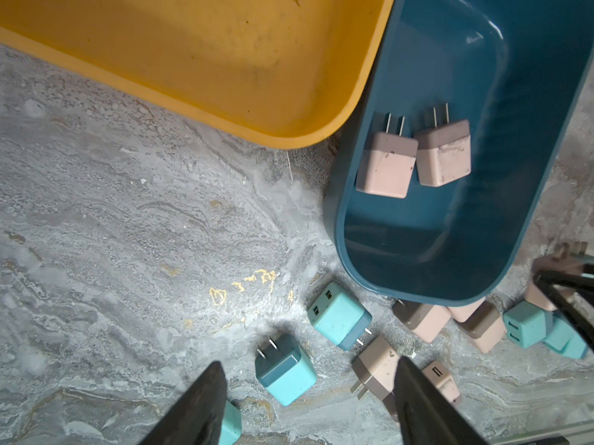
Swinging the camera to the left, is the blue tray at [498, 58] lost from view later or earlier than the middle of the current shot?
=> earlier
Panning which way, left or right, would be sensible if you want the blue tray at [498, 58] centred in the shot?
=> right
